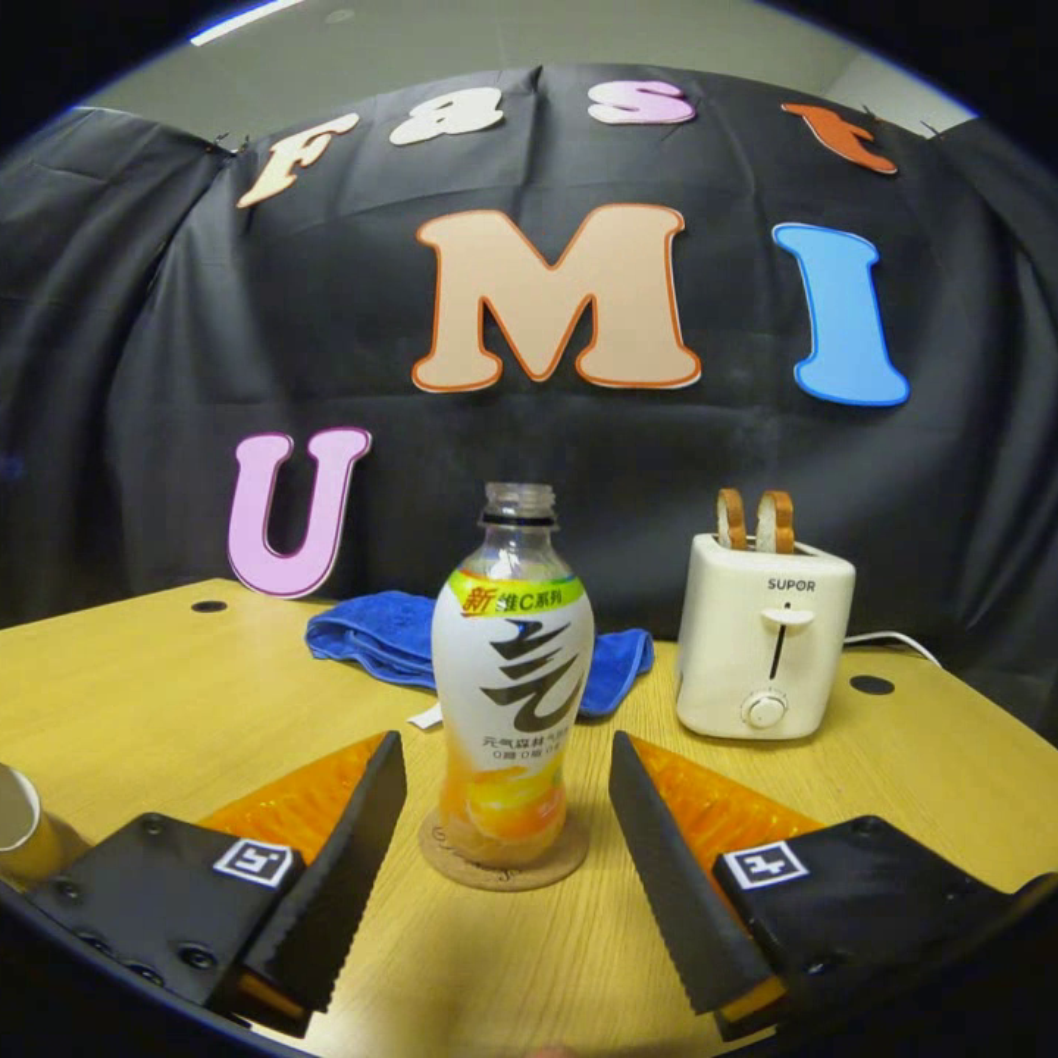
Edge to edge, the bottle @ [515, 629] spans 0.05m.
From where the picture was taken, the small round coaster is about 0.19m away.
